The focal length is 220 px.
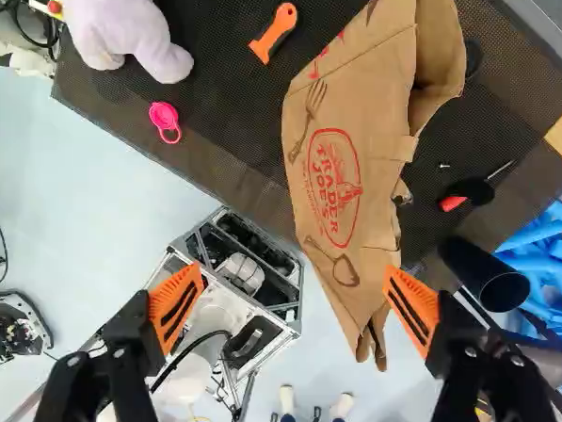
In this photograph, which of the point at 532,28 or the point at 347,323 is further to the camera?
the point at 532,28

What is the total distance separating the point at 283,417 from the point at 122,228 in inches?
69.83

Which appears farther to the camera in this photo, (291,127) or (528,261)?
(528,261)

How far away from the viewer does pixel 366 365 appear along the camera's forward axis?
1.56m

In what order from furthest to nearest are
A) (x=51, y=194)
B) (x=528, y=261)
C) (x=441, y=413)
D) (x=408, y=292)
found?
(x=51, y=194)
(x=528, y=261)
(x=408, y=292)
(x=441, y=413)

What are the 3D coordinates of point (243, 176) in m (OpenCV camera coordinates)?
(-0.089, -0.081, 0.543)

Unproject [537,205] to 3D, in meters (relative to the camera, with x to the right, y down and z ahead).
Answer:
(0.588, -0.013, 0.470)

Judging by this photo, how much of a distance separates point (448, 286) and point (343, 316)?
465mm

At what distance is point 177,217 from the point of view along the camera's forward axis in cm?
134.5

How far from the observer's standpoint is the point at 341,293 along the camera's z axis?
0.30m

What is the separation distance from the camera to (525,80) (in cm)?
40.9

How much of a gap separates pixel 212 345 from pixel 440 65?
0.76 metres

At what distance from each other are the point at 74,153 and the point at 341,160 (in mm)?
1591

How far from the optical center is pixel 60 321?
1757mm

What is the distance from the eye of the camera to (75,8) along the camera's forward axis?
0.34m

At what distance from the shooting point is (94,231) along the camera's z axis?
1447mm

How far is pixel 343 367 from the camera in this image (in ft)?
5.22
